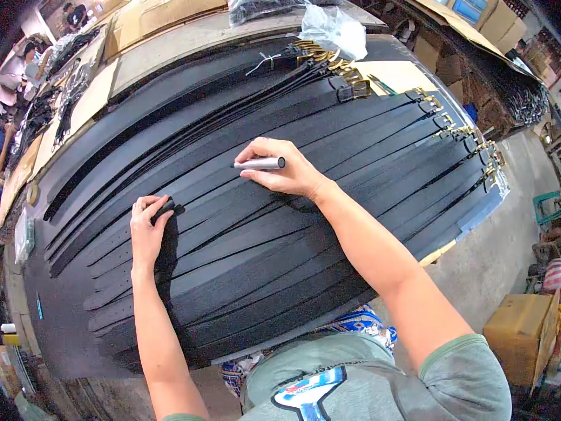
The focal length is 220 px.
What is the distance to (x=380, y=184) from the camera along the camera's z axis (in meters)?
0.36

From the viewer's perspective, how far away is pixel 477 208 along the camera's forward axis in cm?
35.6

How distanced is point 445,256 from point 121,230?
1.54 meters

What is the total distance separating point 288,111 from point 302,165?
193 millimetres

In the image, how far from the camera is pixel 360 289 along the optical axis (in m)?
0.33

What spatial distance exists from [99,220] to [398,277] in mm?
592

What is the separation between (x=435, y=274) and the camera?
1071 millimetres

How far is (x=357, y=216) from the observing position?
0.29 metres

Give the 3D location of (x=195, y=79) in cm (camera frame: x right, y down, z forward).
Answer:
(-21.9, -34.0, 45.3)

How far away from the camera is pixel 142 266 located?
0.955ft

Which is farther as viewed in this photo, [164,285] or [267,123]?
[267,123]

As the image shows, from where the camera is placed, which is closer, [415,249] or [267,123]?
[415,249]

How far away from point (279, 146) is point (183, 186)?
21.8 cm

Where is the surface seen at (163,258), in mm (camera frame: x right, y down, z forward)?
(-215, 86, 349)

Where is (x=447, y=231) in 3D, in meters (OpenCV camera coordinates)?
(0.348, 0.039, 0.350)

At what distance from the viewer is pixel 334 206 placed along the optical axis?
0.984 ft

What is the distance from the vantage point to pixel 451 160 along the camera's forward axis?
1.106ft

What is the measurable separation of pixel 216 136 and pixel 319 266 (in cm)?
31.0

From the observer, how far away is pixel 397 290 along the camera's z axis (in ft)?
0.87

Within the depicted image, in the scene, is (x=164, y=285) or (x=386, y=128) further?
(x=386, y=128)

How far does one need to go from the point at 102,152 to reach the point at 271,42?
1.845ft
